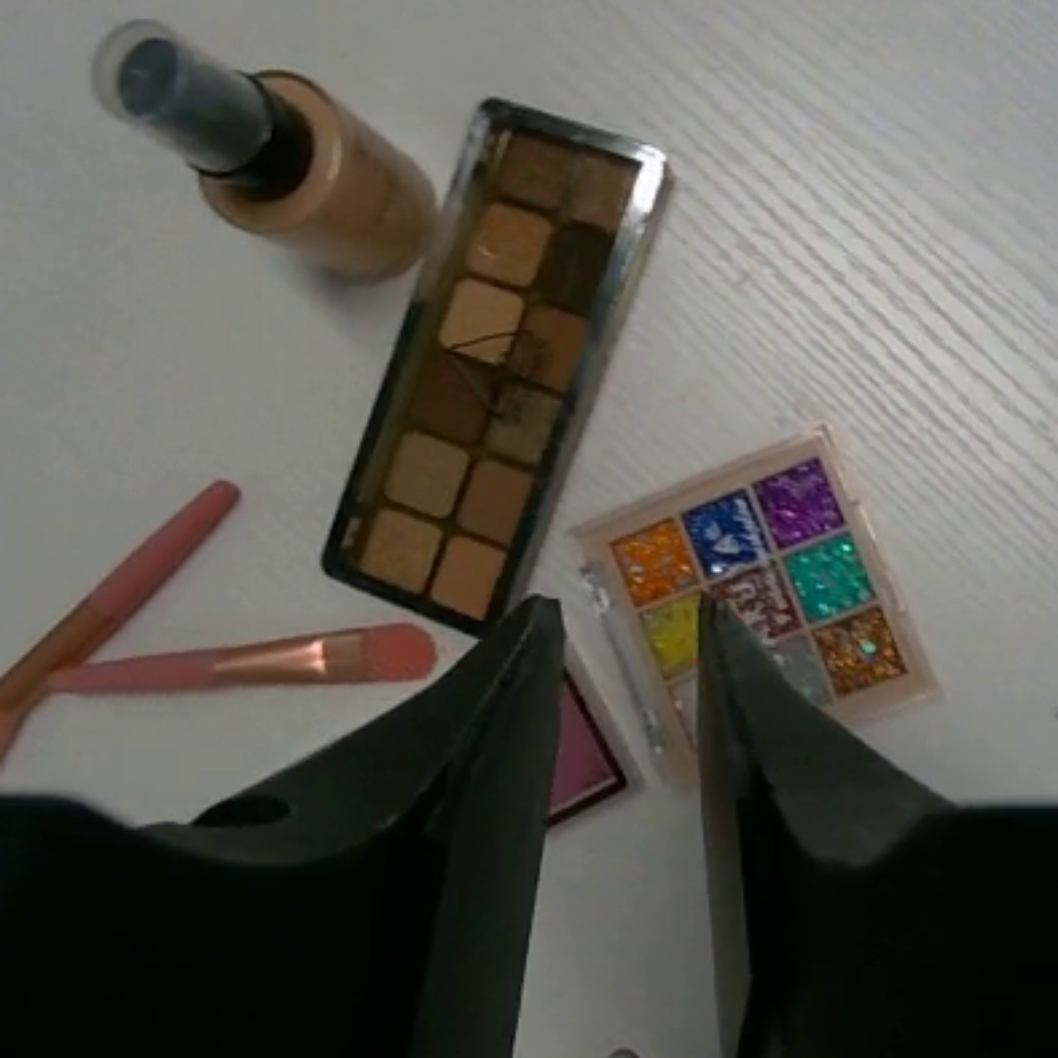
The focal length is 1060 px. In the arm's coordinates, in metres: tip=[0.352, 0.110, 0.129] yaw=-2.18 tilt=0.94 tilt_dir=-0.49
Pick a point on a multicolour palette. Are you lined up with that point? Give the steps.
Multicolour palette: pixel (750, 578)
Going straight down, the gripper lands at: (720, 595)
Offset right in the image ≈ 0.008 m
Offset up in the image ≈ 0.004 m
Image right, in the arm's axes = (cos(yaw), sin(yaw)) = (cos(-2.18), sin(-2.18)) = (-0.572, -0.820)
Image up, in the arm's axes = (-sin(yaw), cos(yaw)) = (0.820, -0.572)
Move = offset right * image right + offset up * image up = 0.008 * (-0.572, -0.820) + 0.004 * (0.820, -0.572) = (-0.001, -0.009) m
Target = tip + move = (0.352, 0.110) + (-0.001, -0.009) = (0.351, 0.101) m
Distance to move = sqrt((-0.001)^2 + (-0.009)^2) = 0.009 m
Lined up (within 0.02 m)? 0.009 < 0.02, so yes
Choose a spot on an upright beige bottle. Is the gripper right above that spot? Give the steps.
Upright beige bottle: pixel (310, 170)
Going straight down, the gripper lands at: (720, 595)
Offset right in the image ≈ -0.083 m
Offset up in the image ≈ 0.093 m
Image right, in the arm's axes = (cos(yaw), sin(yaw)) = (cos(-2.18), sin(-2.18)) = (-0.572, -0.820)
Image up, in the arm's axes = (-sin(yaw), cos(yaw)) = (0.820, -0.572)
Move = offset right * image right + offset up * image up = -0.083 * (-0.572, -0.820) + 0.093 * (0.820, -0.572) = (0.124, 0.015) m
Target = tip + move = (0.352, 0.110) + (0.124, 0.015) = (0.476, 0.125) m
Distance to move = sqrt(0.124^2 + 0.015^2) = 0.125 m
Lined up (within 0.02 m)? 0.125 >= 0.02, so no
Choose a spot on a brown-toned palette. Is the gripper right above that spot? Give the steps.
Brown-toned palette: pixel (495, 361)
Going straight down, the gripper lands at: (720, 595)
Offset right in the image ≈ -0.057 m
Offset up in the image ≈ 0.059 m
Image right, in the arm's axes = (cos(yaw), sin(yaw)) = (cos(-2.18), sin(-2.18)) = (-0.572, -0.820)
Image up, in the arm's axes = (-sin(yaw), cos(yaw)) = (0.820, -0.572)
Move = offset right * image right + offset up * image up = -0.057 * (-0.572, -0.820) + 0.059 * (0.820, -0.572) = (0.081, 0.013) m
Target = tip + move = (0.352, 0.110) + (0.081, 0.013) = (0.433, 0.123) m
Distance to move = sqrt(0.081^2 + 0.013^2) = 0.082 m
Lined up (within 0.02 m)? 0.082 >= 0.02, so no
